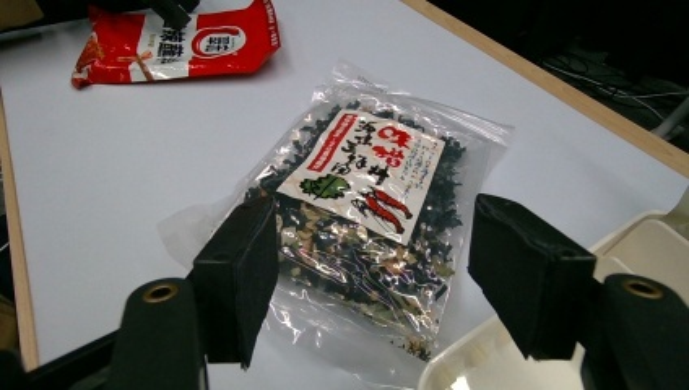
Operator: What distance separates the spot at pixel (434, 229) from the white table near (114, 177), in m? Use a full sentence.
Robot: As the crow flies, the spot at pixel (434, 229) to the white table near (114, 177) is 0.259 metres.
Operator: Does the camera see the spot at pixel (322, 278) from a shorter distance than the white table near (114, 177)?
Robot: yes
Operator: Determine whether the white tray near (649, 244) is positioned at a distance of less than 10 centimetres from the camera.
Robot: no
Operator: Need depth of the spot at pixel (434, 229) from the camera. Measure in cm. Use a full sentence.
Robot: The spot at pixel (434, 229) has a depth from the camera of 25.1 centimetres.
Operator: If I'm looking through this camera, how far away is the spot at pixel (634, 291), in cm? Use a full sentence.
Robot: Along the camera's viewing axis, the spot at pixel (634, 291) is 6.2 centimetres out.
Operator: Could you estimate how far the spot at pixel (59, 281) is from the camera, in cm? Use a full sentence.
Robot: From the lens, the spot at pixel (59, 281) is about 23.1 centimetres away.
